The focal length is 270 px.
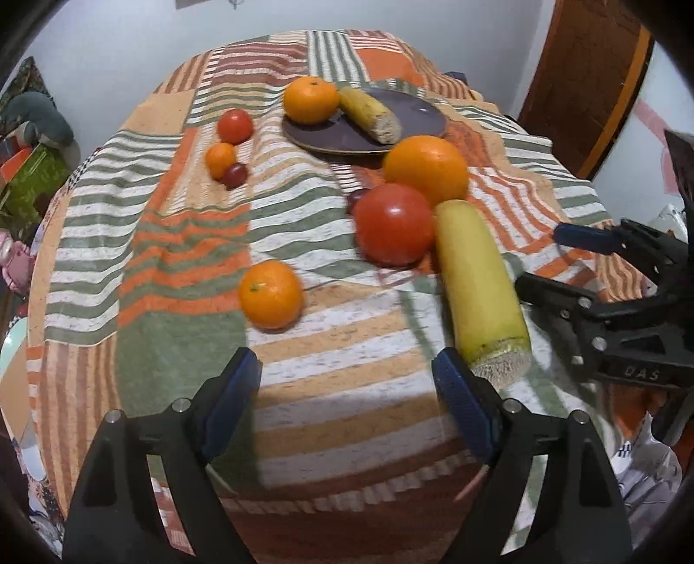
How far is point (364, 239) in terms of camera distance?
0.147m

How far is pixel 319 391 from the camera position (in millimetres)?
112

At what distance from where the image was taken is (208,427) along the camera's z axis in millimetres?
63

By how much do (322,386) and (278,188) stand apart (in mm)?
167

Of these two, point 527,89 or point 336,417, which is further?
point 527,89

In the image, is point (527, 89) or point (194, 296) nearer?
point (194, 296)

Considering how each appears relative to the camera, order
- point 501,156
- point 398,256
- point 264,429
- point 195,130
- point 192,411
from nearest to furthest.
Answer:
point 192,411 < point 264,429 < point 398,256 < point 501,156 < point 195,130

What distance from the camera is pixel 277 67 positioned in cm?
35.5

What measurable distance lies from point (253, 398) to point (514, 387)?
0.134 meters

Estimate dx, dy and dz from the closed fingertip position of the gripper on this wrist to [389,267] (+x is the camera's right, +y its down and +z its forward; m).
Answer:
(0.026, -0.042, 0.029)

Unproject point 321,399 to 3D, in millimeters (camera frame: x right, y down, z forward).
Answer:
(-11, 52, 109)

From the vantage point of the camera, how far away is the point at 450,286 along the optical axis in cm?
12.8

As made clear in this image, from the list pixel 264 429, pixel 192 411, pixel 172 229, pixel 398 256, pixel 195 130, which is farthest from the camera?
pixel 195 130

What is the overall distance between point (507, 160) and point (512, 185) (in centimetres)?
8.7

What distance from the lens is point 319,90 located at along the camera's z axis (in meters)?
0.242

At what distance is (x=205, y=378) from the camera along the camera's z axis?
11.3 cm

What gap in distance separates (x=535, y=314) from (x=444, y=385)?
9.4 cm

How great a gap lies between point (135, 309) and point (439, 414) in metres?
0.184

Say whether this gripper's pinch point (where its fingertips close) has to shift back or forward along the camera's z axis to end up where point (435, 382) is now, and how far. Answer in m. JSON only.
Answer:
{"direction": "back", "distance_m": 0.019}

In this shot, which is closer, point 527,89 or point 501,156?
point 501,156

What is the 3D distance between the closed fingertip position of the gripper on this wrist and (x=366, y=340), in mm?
11

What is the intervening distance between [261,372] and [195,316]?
5.5 cm

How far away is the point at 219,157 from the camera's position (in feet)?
0.701

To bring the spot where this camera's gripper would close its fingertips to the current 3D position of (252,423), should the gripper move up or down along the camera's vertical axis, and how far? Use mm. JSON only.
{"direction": "down", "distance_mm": 27}

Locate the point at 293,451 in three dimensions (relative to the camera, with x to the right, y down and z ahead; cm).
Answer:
(-2.1, 6.9, 8.9)

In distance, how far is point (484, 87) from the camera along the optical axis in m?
1.364

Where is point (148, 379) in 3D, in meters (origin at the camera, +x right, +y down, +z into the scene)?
(-0.108, 0.054, 0.108)
